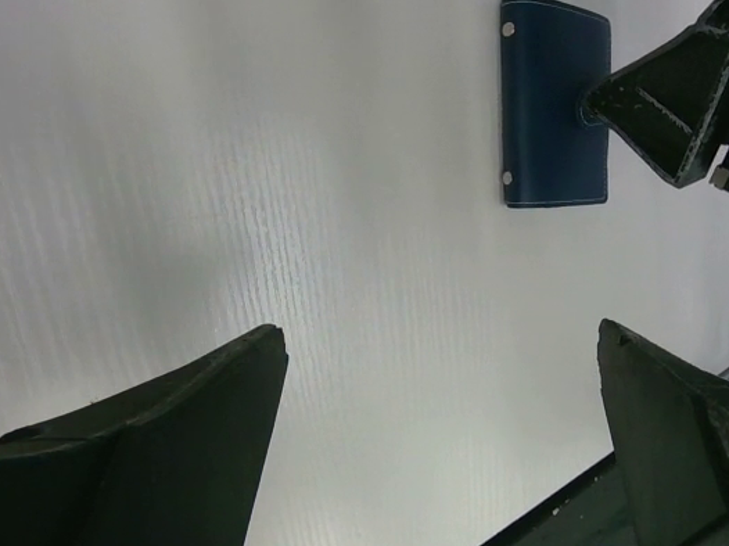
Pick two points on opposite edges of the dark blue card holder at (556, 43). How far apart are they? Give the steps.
Real size ≈ 10.1 cm
Edge pixels: (555, 2), (555, 205)
Apparent size = 205 − 2 = 203 px
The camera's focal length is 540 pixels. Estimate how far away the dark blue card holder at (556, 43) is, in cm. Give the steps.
Distance = focal length × real size ÷ apparent size = 540 × 10.1 ÷ 203 = 26.9 cm
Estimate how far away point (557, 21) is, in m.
0.270
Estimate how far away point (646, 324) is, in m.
0.403
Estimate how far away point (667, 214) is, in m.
0.403
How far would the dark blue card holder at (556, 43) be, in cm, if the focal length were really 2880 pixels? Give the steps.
Distance = focal length × real size ÷ apparent size = 2880 × 10.1 ÷ 203 = 143.3 cm
